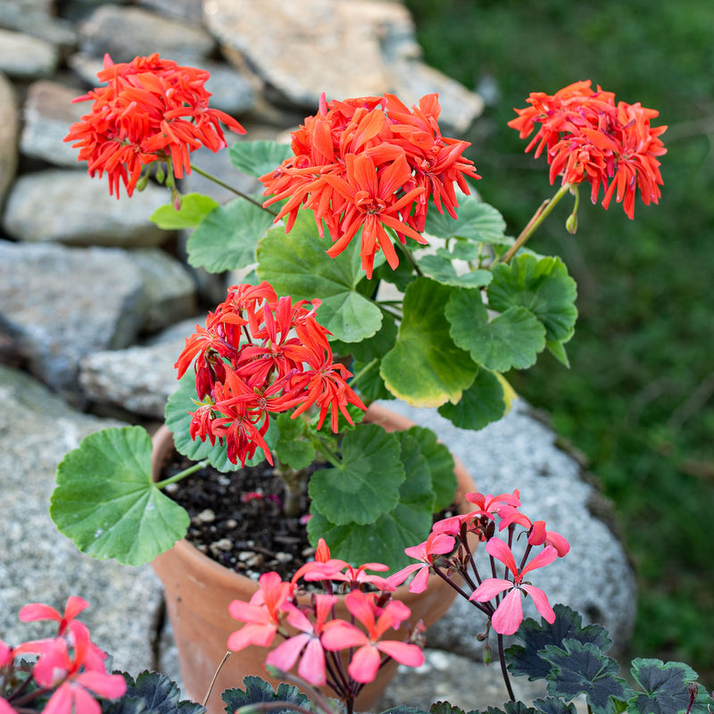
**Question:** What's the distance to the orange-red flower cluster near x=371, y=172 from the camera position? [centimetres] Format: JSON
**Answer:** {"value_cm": 55.7}

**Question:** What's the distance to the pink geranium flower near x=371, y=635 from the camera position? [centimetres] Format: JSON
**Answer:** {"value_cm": 49.8}

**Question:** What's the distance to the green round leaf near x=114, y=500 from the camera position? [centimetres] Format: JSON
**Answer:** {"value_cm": 69.6}

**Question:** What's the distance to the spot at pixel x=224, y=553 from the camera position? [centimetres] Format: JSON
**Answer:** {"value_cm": 76.9}

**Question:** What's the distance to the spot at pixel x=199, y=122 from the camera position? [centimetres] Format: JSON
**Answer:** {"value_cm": 65.2}

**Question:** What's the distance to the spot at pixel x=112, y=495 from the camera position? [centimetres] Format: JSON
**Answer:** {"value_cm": 69.6}

